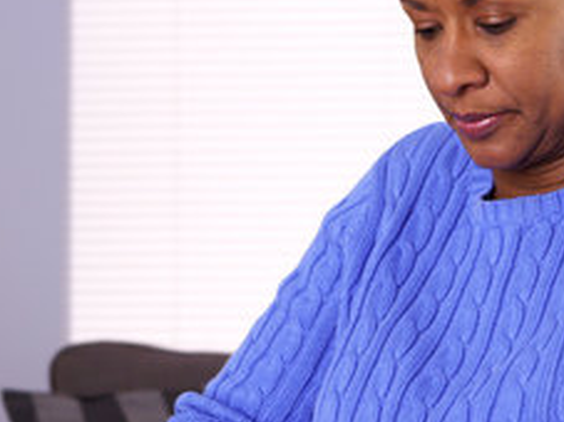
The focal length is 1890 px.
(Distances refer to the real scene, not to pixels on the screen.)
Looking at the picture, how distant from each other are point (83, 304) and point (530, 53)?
3381 millimetres

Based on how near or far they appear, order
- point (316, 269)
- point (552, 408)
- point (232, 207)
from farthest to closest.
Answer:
point (232, 207) → point (316, 269) → point (552, 408)

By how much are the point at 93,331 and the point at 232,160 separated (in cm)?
55

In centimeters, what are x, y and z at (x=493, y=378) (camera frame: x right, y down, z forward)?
(15, 12, 137)

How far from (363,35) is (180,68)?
0.46 metres

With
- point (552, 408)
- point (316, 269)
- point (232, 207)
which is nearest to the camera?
point (552, 408)

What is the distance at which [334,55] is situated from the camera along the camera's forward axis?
459 centimetres

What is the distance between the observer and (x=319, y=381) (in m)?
1.57

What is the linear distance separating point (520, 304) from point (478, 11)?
0.22 metres

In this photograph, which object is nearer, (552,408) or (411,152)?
(552,408)

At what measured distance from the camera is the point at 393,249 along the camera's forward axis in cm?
154

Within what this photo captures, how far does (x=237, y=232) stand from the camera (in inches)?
181

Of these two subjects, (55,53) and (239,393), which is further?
(55,53)

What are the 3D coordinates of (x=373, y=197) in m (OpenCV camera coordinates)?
(0.08, -0.01, 1.58)

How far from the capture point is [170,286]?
4.62 meters

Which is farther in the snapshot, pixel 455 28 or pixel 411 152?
pixel 411 152

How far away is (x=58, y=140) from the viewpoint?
184 inches

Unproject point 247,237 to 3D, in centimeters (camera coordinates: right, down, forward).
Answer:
(-8, 6, 460)

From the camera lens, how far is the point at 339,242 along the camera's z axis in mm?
1578

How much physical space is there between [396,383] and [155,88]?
330 cm

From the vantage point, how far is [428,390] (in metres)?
1.41

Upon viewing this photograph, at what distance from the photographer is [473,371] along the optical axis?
139cm

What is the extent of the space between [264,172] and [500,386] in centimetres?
326
